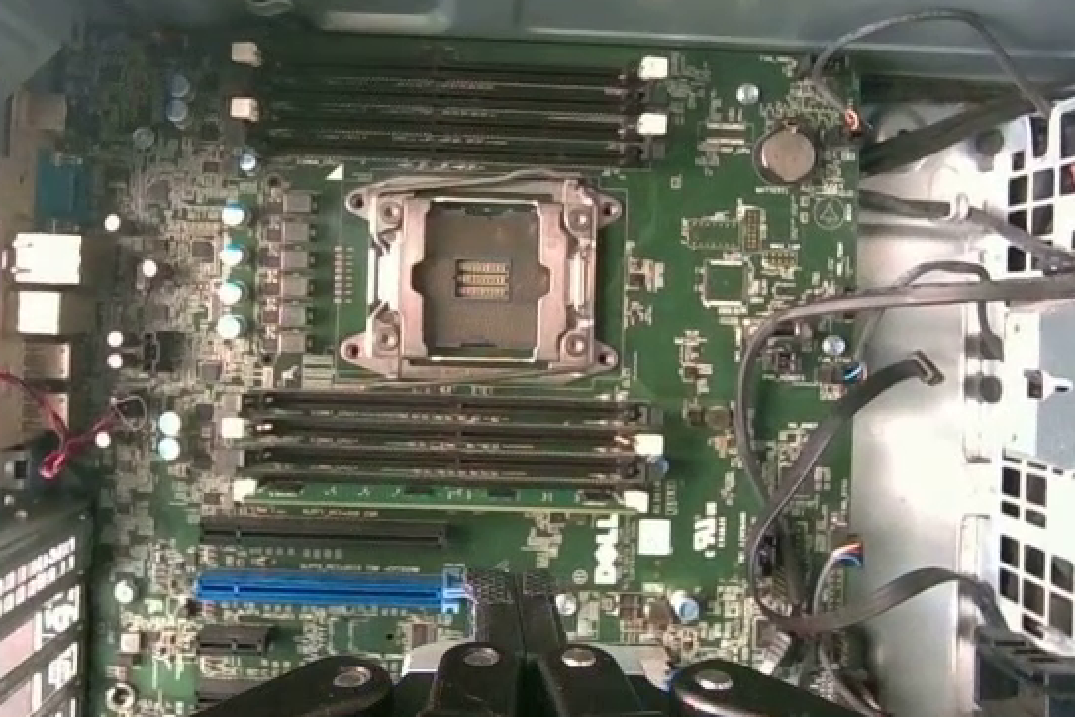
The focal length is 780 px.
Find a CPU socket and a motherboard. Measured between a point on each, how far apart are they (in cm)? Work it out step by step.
CPU socket: pixel (480, 264), depth ≈ 29.3 cm
Motherboard: pixel (430, 290), depth ≈ 29.1 cm
Offset in the image plane ≈ 2.1 cm
Depth offset = 29.3 − 29.1 = 0.2 cm
Straight-line distance = √(offset in the image plane² + depth offset²) = √(2.1² + 0.2²) = 2.1 cm
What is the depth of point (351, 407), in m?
0.290
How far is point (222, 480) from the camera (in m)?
0.292
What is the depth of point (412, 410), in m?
0.291
